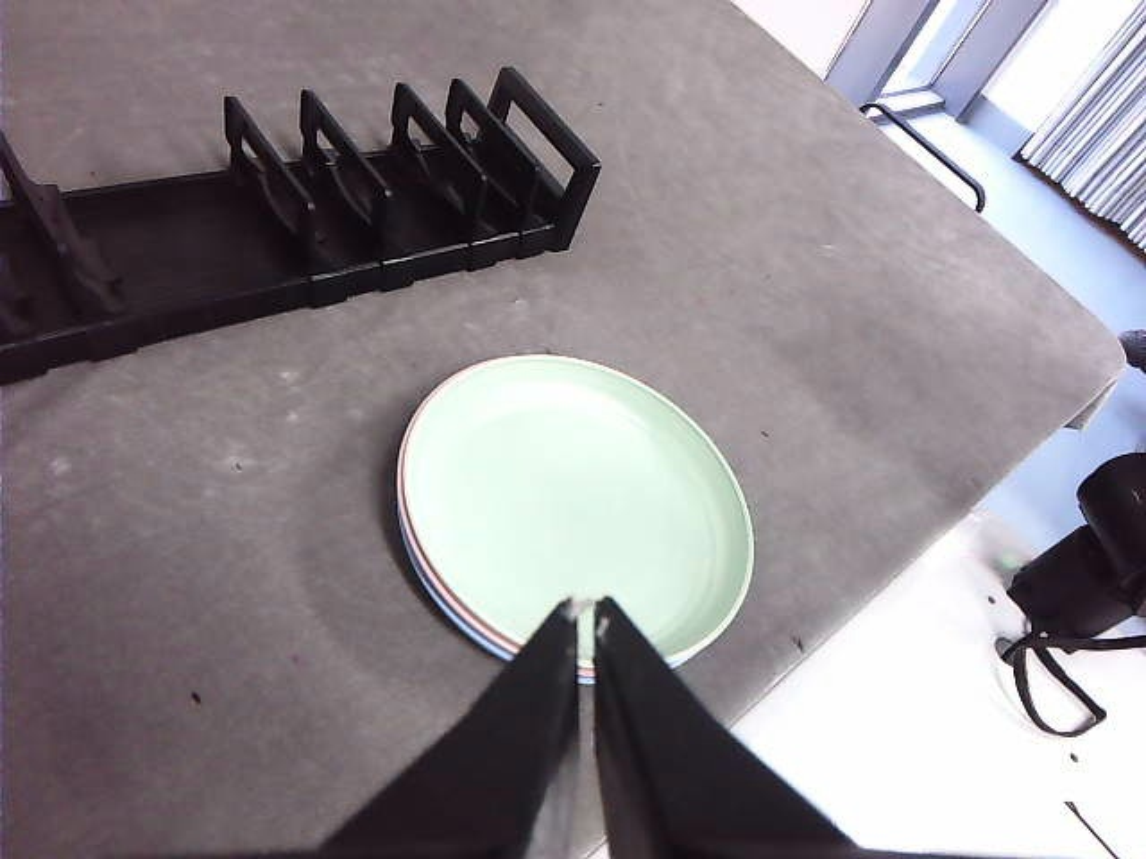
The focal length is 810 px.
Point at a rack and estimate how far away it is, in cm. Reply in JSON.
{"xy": [113, 269], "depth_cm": 47.0}
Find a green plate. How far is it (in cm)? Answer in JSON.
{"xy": [555, 482], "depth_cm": 48.6}
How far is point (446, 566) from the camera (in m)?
0.422
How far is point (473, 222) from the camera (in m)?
0.558
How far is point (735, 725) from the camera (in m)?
0.443
